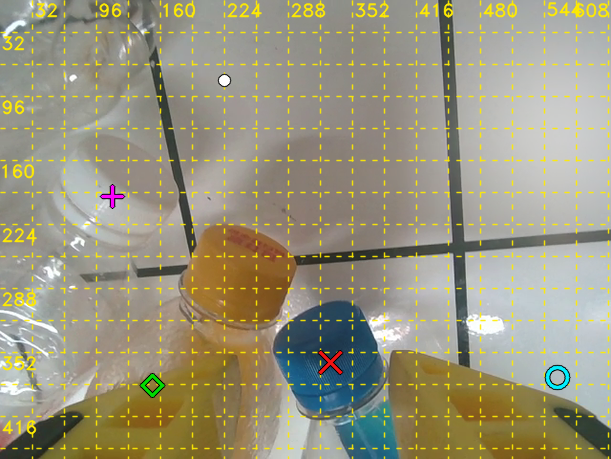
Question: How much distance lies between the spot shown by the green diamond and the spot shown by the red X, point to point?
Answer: It comes to 1.9in.

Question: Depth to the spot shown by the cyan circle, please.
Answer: It's roughly 5.4in from the lens.

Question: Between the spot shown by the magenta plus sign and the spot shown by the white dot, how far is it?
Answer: approx 2.3in

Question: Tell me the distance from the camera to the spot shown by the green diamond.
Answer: Looks like 2.9in.

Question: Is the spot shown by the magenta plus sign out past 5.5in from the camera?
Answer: No.

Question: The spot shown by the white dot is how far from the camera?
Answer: 5.2in from the camera.

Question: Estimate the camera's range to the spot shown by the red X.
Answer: 4.2in or so.

